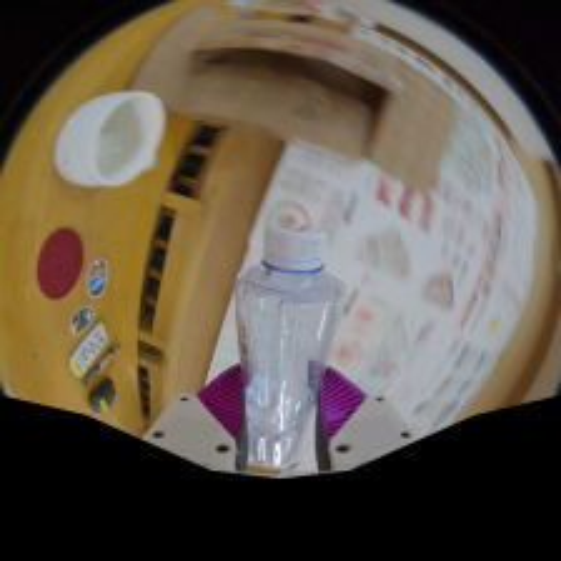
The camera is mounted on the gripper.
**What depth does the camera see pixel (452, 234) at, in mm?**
~409 millimeters

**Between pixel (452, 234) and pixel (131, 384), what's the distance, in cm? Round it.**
~93 centimeters

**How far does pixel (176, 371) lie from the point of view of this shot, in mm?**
~531 millimeters

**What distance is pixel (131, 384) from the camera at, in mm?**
~441 millimeters

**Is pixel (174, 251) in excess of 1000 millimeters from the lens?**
No

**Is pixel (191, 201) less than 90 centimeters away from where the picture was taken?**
Yes

